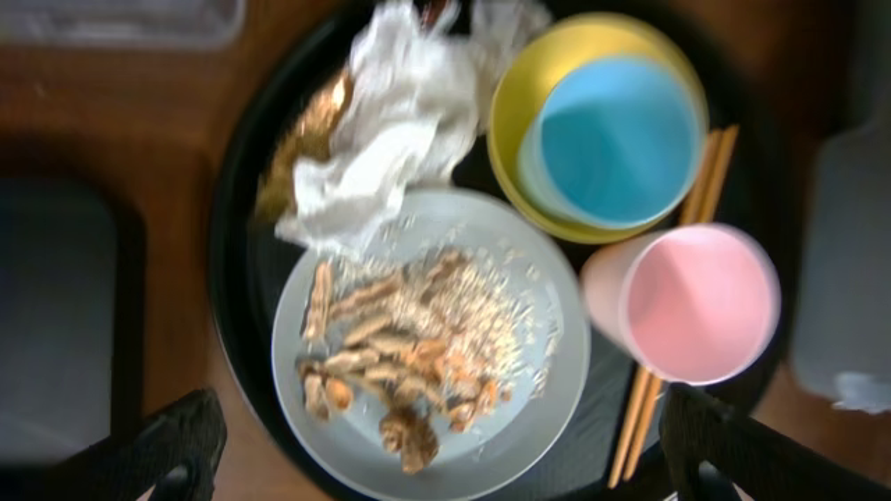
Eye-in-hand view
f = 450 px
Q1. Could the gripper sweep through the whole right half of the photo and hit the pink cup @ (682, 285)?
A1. yes

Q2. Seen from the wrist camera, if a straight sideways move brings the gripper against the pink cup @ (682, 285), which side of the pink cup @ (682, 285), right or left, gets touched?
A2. left

